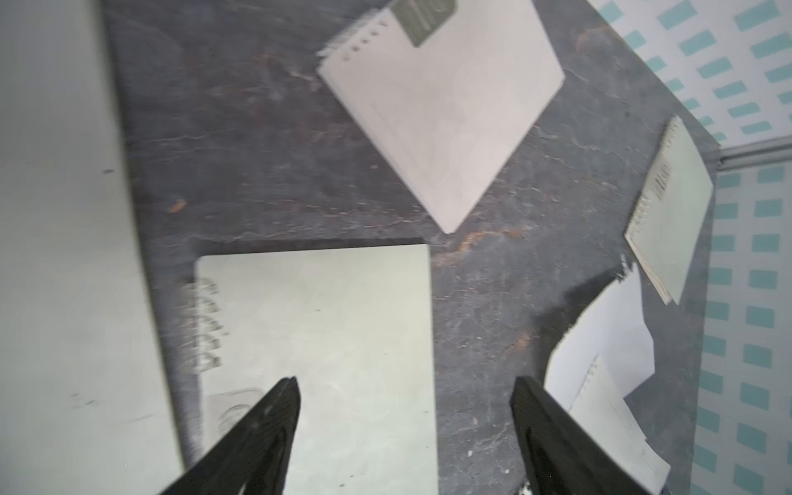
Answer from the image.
gripper advance to level with the thin white page at (323,317): 8.3cm
the grey-green label at (422,16) along-axis distance ahead of gripper: 20.7cm
wrist-cam fingertip alignment to the grey-green label at (422,16): right: 1.8cm and up: 13.7cm
the thin white page at (323,317) horizontal offset from tool tip: left: 5.2cm
